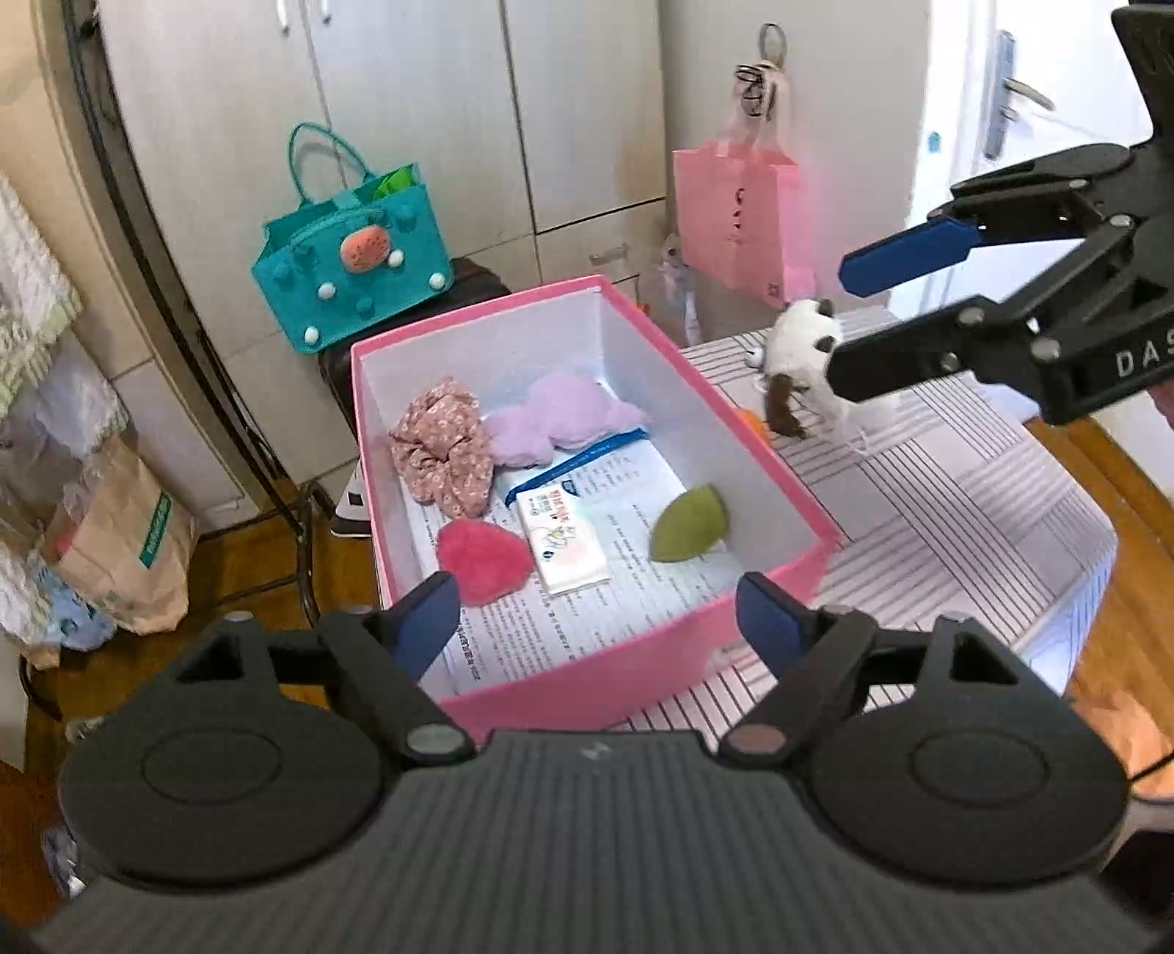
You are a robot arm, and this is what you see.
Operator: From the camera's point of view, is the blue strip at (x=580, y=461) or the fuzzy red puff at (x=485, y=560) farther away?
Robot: blue strip
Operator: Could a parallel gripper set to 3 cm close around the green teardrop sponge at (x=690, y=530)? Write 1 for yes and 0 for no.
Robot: 0
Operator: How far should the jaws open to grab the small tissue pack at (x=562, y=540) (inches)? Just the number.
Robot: 1.7
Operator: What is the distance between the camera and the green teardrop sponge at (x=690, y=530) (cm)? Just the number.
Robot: 34.6
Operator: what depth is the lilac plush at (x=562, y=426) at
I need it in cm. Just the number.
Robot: 39.3
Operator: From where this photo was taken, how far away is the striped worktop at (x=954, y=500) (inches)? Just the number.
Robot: 14.8
